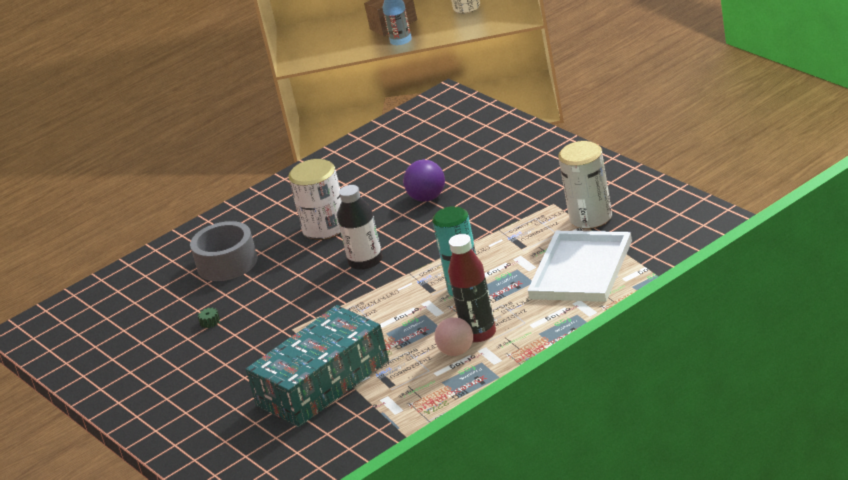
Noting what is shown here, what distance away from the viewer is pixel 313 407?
2990 millimetres

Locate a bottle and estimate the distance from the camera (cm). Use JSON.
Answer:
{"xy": [470, 289], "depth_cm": 302.5}

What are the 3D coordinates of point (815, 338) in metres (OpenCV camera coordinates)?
(0.549, 0.138, 3.006)

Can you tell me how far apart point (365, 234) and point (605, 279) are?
38.6 centimetres

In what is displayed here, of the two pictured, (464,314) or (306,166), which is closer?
(464,314)

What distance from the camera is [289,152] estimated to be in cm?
513.2

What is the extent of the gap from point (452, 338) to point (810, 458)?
0.551 m

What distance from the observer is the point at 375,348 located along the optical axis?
3.046 m

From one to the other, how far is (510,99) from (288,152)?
546 mm

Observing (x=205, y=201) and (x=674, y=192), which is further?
(x=205, y=201)

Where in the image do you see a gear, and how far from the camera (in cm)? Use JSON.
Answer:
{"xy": [208, 318], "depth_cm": 322.7}

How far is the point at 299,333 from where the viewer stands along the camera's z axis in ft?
10.028

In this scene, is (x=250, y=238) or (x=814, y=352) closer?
(x=814, y=352)

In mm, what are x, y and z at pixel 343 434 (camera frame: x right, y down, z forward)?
(-111, 268, 2950)

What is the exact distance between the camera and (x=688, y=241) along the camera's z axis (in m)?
3.191

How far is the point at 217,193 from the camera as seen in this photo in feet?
16.505

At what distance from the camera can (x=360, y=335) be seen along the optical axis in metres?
3.024

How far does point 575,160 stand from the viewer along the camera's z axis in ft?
10.524

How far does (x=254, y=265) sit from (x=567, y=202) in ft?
1.651
